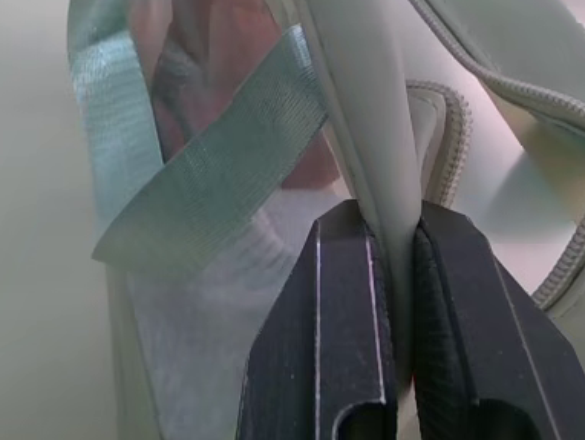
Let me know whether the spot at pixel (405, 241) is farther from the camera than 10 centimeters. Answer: no
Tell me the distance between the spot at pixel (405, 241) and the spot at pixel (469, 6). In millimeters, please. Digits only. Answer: 61
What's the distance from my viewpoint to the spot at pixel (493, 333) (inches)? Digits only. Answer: 2.5
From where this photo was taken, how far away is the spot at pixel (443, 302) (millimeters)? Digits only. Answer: 68
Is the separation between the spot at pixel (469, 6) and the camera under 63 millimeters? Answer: no
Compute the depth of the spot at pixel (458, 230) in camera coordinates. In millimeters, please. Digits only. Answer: 78
